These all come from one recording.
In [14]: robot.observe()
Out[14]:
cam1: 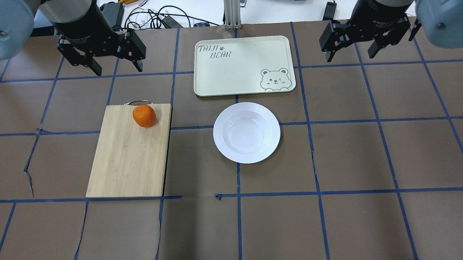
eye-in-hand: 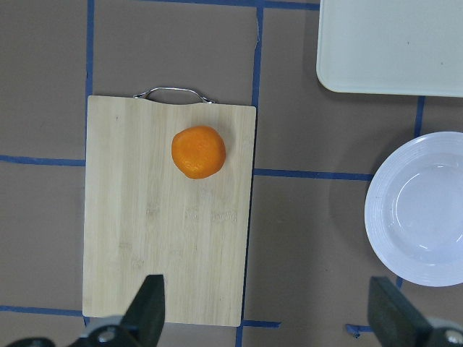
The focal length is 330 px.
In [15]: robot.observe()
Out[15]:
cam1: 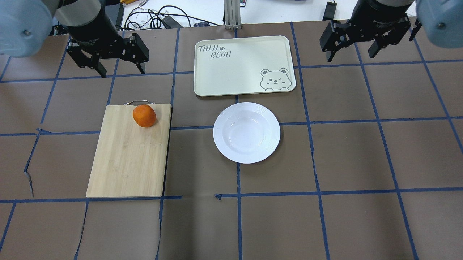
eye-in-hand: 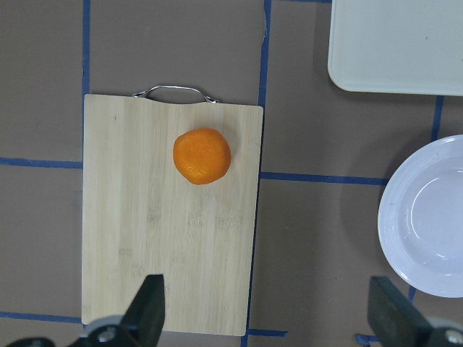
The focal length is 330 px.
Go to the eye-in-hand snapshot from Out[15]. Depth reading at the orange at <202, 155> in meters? approximately 0.408 m
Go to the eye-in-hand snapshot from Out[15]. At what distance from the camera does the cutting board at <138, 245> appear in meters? approximately 0.477 m
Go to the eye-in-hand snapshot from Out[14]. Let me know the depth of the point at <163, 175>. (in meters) approximately 0.490 m
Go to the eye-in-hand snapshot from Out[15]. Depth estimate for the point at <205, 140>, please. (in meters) approximately 0.406 m
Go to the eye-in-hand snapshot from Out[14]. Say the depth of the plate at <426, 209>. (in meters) approximately 0.503 m
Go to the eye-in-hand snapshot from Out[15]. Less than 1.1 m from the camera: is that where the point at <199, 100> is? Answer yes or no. yes
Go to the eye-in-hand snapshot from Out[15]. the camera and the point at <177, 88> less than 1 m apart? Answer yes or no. yes
